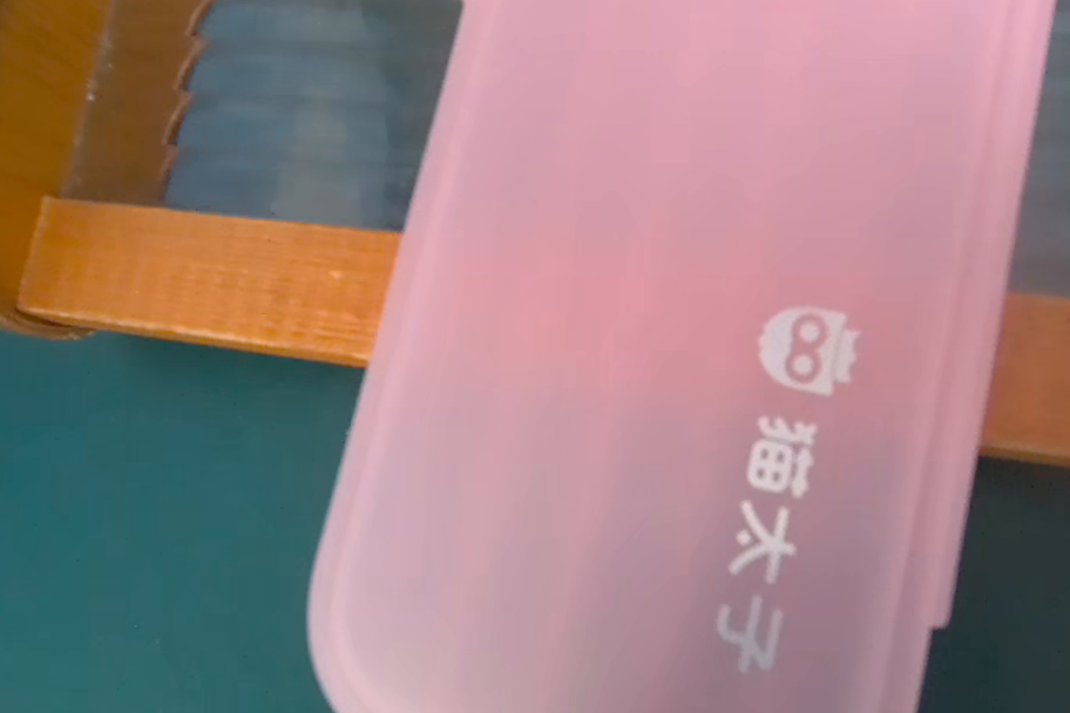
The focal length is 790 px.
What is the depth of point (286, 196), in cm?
14.4
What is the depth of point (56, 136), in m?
0.136
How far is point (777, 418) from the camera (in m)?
0.089
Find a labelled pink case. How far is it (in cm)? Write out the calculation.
Location: (647, 528)
Edges: (400, 249), (993, 352)
Apparent size = √((993 − 400)² + (352 − 249)²) = 602 px
Actual size ≈ 7.4 cm
Distance from the camera = focal length × actual size ÷ apparent size = 790 × 7.4 ÷ 602 = 9.7 cm
